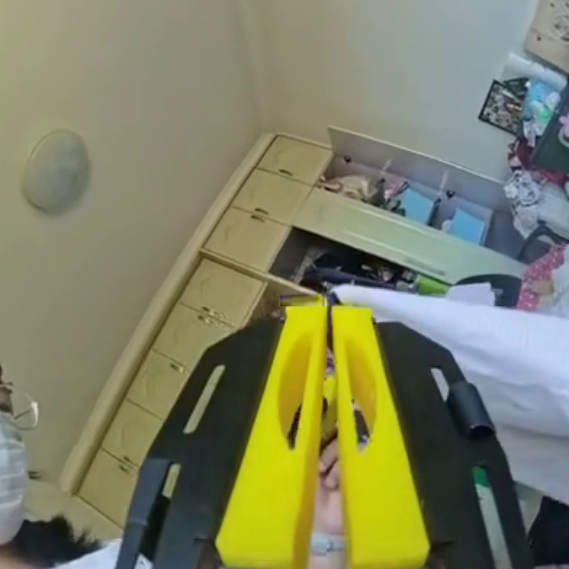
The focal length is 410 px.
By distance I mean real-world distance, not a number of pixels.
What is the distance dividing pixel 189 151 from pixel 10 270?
47.53 inches

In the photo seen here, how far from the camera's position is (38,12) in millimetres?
1106

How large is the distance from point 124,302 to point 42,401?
2.313 ft

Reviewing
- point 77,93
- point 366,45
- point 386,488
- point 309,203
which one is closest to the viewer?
point 386,488

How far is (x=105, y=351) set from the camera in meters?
2.24

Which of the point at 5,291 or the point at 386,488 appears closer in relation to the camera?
the point at 386,488

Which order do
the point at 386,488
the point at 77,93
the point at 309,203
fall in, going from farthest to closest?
1. the point at 309,203
2. the point at 77,93
3. the point at 386,488

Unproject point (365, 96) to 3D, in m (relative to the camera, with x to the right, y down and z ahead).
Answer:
(0.461, -1.134, 2.290)

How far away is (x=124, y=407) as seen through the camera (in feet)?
7.80

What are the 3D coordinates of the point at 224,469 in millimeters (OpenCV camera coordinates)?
(-12, 34, 70)

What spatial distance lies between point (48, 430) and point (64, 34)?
188.5cm

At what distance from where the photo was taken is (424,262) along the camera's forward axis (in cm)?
236.9

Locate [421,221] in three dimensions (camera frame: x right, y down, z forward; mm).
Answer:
(911, -434, 2624)

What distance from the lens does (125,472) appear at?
87.33 inches

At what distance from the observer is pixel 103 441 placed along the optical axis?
231.0 cm

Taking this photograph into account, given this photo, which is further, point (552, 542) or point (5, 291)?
point (5, 291)

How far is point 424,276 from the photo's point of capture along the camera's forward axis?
2383 millimetres

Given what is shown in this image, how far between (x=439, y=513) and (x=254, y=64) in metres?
2.80

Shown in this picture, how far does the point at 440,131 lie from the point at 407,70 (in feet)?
1.43

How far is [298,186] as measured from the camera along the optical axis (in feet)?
9.02

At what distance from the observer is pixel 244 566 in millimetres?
56

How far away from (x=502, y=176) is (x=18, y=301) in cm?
262.1

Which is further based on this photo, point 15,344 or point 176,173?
point 176,173
